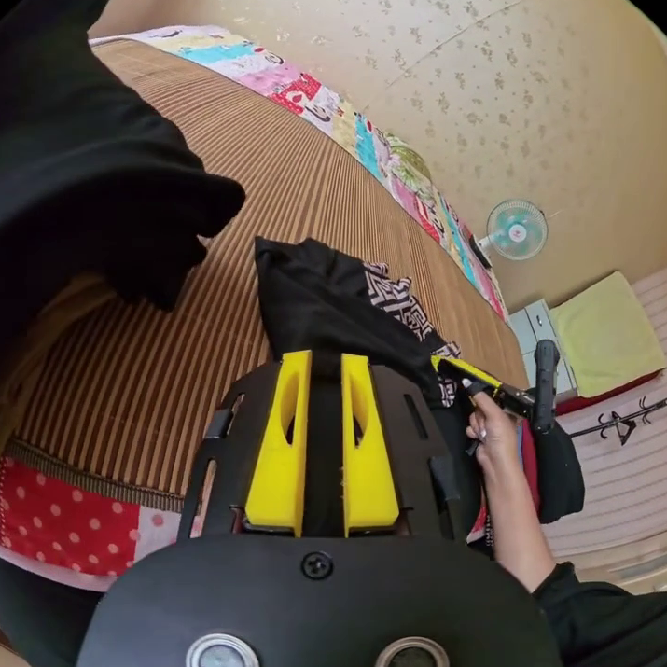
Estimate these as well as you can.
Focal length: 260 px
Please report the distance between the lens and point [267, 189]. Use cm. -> Approx. 36 cm
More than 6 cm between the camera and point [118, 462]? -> Yes
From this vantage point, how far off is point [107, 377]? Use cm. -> Approx. 15 cm
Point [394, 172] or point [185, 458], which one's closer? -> Point [185, 458]
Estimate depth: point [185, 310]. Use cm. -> Approx. 21 cm
